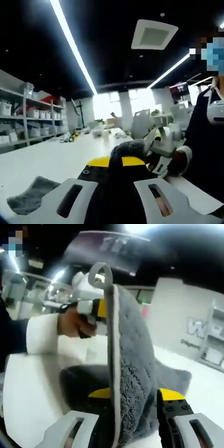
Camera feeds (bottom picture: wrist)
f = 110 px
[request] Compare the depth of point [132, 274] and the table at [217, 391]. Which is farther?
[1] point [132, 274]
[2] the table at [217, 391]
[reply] 1
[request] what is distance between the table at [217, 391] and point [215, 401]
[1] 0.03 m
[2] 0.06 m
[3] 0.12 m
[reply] 3
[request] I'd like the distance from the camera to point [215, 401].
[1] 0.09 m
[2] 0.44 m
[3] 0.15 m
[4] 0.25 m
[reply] 3
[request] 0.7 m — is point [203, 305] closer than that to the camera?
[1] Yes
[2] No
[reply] 2
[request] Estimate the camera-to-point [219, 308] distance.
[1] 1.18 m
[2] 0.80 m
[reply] 1
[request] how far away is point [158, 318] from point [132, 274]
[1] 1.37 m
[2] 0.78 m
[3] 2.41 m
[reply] 3
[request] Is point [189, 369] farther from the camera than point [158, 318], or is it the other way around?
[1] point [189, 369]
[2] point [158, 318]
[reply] 2
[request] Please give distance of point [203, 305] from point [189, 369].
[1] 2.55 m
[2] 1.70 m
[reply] 1
